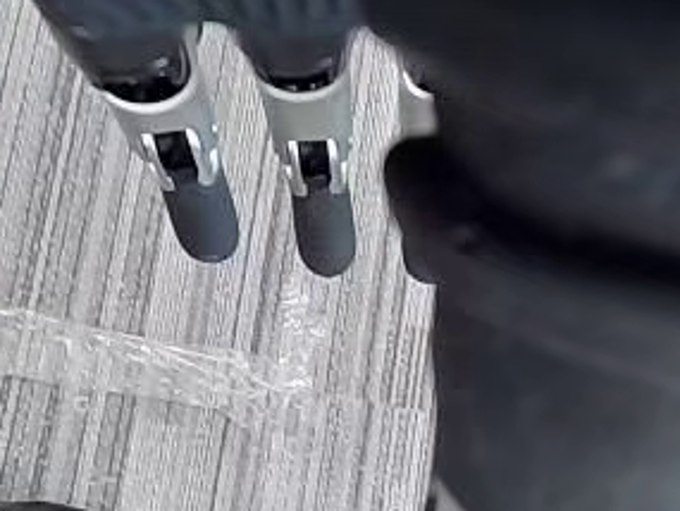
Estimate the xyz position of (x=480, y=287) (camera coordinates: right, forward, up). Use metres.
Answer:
(0.011, 0.054, -0.002)

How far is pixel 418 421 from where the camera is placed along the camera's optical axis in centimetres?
62.5

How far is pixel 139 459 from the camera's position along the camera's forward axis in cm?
56.0

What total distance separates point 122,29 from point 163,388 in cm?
53.1

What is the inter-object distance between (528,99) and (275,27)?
30mm

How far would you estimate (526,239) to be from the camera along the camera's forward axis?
0.052 meters

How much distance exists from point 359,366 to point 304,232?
1.453 ft

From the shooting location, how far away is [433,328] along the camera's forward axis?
0.062m

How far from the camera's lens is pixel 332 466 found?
1.949ft

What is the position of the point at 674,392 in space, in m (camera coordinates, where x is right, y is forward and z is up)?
(0.024, 0.048, -0.009)

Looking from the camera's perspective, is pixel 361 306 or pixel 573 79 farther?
pixel 361 306

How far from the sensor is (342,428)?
0.605 m

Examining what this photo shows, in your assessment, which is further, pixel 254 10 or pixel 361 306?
pixel 361 306

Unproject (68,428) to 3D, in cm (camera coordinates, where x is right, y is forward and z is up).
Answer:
(-20.5, 55.5, -13.2)

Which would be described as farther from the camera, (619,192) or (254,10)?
(254,10)

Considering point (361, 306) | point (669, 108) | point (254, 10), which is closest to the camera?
point (669, 108)

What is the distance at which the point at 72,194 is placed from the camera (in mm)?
606

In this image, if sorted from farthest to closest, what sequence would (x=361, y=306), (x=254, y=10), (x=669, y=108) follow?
(x=361, y=306) → (x=254, y=10) → (x=669, y=108)

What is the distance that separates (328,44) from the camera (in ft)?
0.397

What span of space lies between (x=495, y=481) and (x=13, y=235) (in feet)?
1.935

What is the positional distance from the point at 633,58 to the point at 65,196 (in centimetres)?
60.5

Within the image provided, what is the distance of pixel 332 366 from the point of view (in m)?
0.618

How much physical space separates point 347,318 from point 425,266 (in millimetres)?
576
